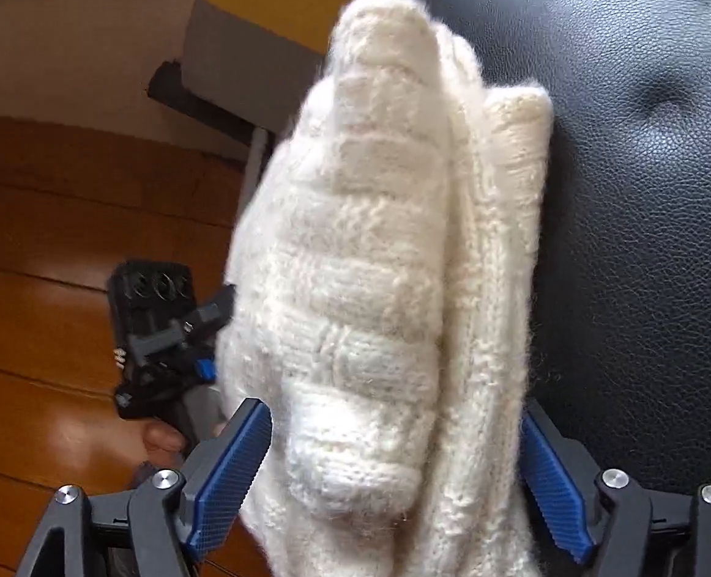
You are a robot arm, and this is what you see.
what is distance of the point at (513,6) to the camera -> I'd say 0.142 m.
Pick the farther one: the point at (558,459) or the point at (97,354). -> I'd go with the point at (97,354).
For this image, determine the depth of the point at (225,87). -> Its depth is about 1.048 m.
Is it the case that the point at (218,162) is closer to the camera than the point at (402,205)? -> no
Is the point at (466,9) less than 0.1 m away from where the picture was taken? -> no
